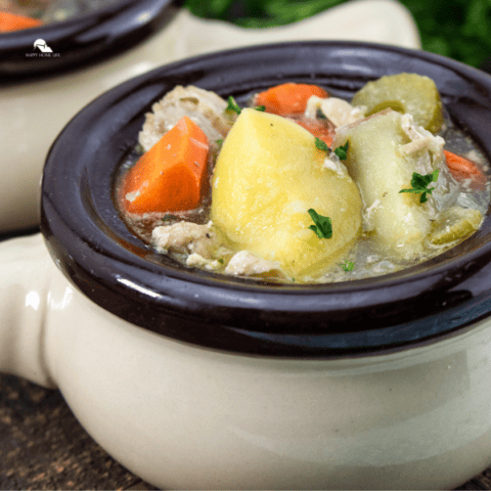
Operator: Estimate how far from the lens the chopped parsley garnish at <422, 184> is. Measure in cm.
Robot: 23.1 centimeters.
Operator: What's the depth of the shredded chicken piece at <189, 107> in this frame, in cm?
Robot: 26.3 centimeters.
Operator: What's the depth to the yellow potato piece at <282, 194>, in cm?
Robot: 22.8 centimeters.
Operator: What is the distance between the camera and the orange carrot piece at <169, 173>, in cm?
Robot: 24.0 centimeters.
Operator: does the spot at pixel <428, 195> exceed 10 centimeters in distance from the camera
Yes or no?
Robot: Yes.
